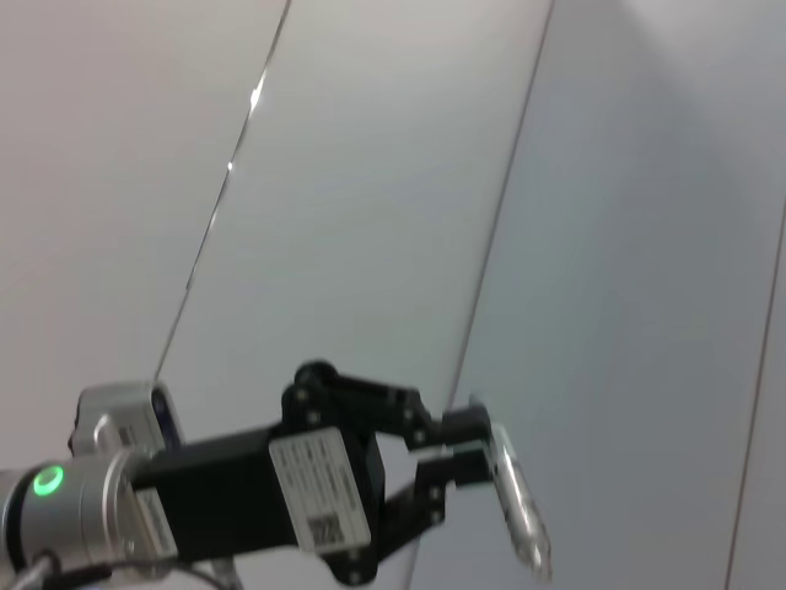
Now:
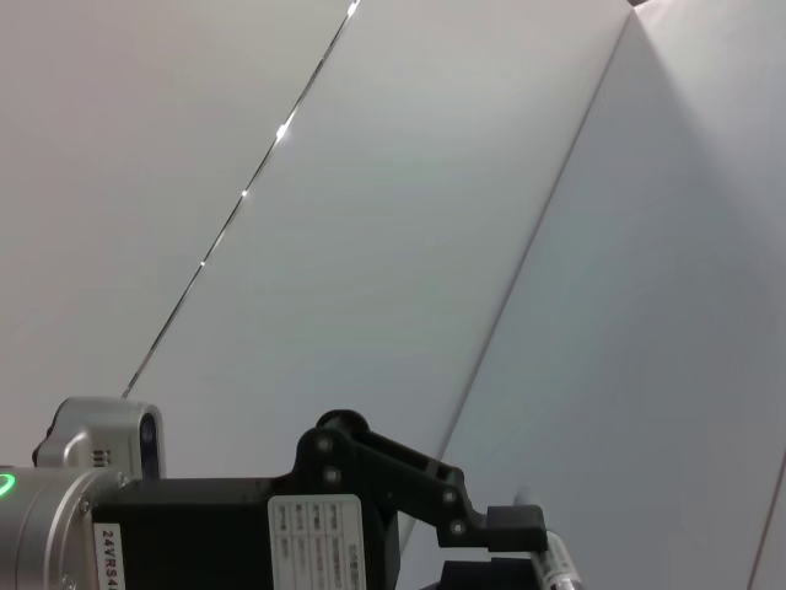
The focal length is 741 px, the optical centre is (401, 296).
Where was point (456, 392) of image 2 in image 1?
[461, 322]
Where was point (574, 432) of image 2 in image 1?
[575, 340]
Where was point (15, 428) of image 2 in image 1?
[62, 424]
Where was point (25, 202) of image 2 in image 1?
[26, 214]
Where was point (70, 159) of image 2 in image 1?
[59, 165]
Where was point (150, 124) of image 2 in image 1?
[127, 118]
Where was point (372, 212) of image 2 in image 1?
[353, 165]
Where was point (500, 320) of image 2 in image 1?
[491, 247]
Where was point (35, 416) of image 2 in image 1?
[77, 410]
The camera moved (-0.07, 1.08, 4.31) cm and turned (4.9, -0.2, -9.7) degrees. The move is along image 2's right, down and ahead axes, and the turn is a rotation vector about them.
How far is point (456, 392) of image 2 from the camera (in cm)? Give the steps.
In image 1: (461, 322)
Lens distortion: small
Without the rotation = (461, 322) rotated by (-4.9, 0.2, 9.7) degrees = (453, 396)
Parallax in y = 396 − 392 = 4 px, too small to triangulate
Depth ≈ 92.2 cm
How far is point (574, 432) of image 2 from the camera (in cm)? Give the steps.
In image 1: (575, 340)
Lens distortion: small
Without the rotation = (575, 340) rotated by (-4.9, 0.2, 9.7) degrees = (564, 433)
Parallax in x = 564 − 574 = -10 px
Pixels from centre = 564 − 401 = 163 px
Depth = (focal length × move right − pixels from centre × move ahead) ÷ parallax = (741 × (-0.07) − 163 × 4.31) ÷ (-10) = (-51.87 − 702.53) ÷ (-10) = -754.4 ÷ (-10) = 75.4 cm
